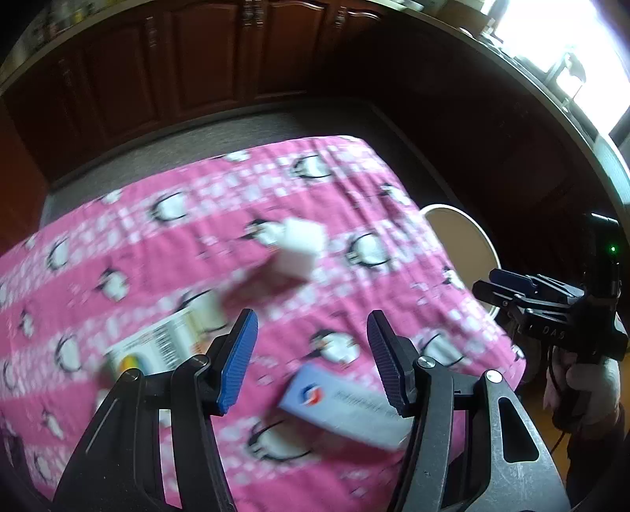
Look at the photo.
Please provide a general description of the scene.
The photograph shows a room with dark wooden cabinets, in which two packages and a small white block rest on a patterned pink cloth. The black gripper's two blue-padded fingers extend into the foreground. On the right, a gloved hand holds another black gripper device near a pale round container.
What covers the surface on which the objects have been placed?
The surface is covered by a pink cloth with a penguin pattern.
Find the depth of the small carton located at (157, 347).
I'd estimate 16.7 cm.
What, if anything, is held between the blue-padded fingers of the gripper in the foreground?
The gripper in the foreground is not holding anything between its fingers.
